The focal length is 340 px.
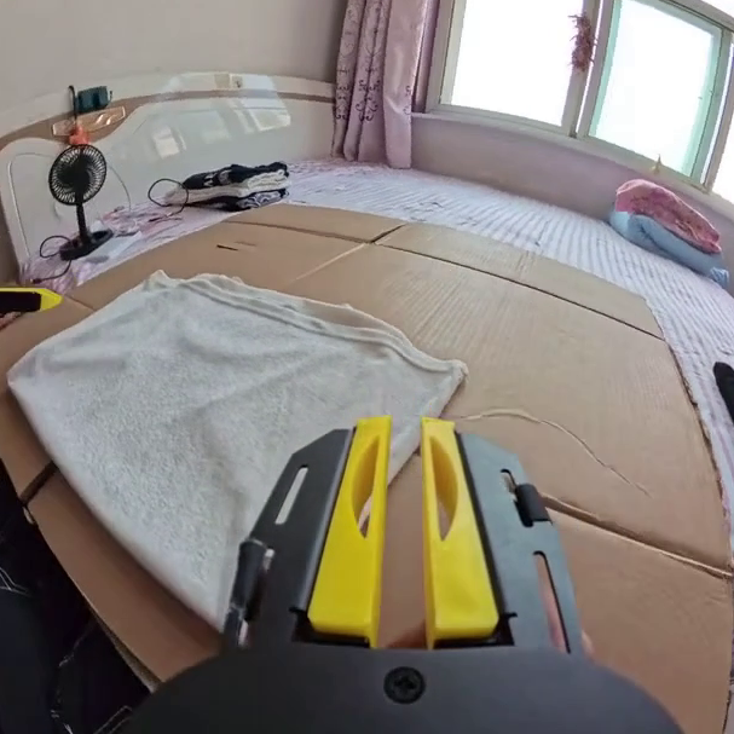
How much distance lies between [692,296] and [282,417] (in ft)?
6.093

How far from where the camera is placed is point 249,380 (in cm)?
46.1

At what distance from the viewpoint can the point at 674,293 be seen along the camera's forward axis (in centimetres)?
114.0

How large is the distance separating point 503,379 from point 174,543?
0.489 meters

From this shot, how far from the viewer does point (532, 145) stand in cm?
233.4

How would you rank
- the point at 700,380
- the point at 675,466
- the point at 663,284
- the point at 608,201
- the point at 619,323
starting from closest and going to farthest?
1. the point at 675,466
2. the point at 700,380
3. the point at 619,323
4. the point at 663,284
5. the point at 608,201

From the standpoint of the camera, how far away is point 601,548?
0.921 ft

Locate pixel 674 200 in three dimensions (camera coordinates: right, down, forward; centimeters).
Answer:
(193.6, -122.0, 155.0)

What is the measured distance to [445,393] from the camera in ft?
1.477

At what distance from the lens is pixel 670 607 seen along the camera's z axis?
0.690ft

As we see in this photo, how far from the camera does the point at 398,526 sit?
0.311m

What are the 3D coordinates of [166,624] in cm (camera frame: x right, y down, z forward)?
(-19.2, 21.8, 22.1)

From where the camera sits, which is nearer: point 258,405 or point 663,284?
point 258,405

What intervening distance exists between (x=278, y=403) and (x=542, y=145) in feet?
10.022

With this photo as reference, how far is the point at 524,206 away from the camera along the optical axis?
2.056 metres

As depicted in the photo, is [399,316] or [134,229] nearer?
[399,316]

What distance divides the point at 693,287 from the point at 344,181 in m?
2.148

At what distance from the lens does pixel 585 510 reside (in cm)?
32.0

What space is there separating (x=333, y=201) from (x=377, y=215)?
46.3cm

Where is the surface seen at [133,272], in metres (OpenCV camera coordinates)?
(-0.676, -0.295, 0.866)

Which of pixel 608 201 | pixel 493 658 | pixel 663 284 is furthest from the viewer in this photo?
pixel 608 201

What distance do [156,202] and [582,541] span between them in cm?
206.1
